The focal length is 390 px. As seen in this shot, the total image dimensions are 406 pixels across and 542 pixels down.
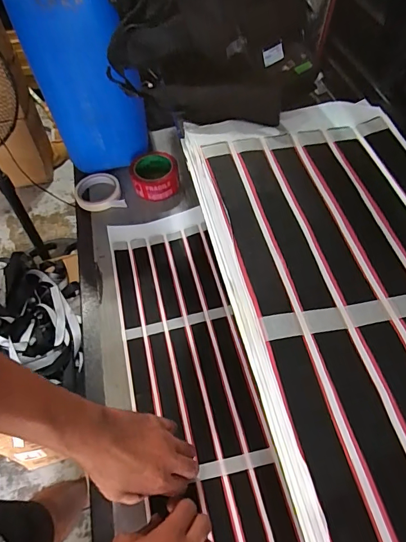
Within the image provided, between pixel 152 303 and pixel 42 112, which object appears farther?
pixel 42 112

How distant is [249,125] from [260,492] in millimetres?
446

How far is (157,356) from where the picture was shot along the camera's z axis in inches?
24.56

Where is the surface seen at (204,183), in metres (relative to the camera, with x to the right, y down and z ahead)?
(0.002, -0.086, 0.381)

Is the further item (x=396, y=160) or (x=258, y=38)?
(x=258, y=38)

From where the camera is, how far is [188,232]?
2.479 ft

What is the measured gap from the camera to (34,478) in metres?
1.24

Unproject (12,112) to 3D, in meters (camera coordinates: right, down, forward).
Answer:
(-0.516, -0.428, 1.049)

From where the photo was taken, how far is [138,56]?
43.8 cm

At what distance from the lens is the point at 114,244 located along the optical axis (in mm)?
730

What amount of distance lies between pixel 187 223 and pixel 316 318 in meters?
0.51

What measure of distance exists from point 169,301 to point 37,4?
20.90 inches

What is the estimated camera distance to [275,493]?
0.49 meters

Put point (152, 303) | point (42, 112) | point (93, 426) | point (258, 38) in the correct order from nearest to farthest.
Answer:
1. point (93, 426)
2. point (258, 38)
3. point (152, 303)
4. point (42, 112)

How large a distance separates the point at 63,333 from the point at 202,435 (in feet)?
1.94

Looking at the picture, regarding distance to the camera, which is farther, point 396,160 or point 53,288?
point 53,288

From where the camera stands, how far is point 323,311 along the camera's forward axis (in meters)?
0.29

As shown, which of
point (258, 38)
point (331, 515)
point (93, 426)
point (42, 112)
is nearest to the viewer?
point (331, 515)

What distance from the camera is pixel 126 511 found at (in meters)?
0.49

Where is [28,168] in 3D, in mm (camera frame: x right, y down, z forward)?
(-915, -535, 2033)

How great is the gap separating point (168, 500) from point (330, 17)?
0.62 m

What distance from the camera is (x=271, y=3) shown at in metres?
0.45

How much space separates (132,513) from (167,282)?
34.6 centimetres
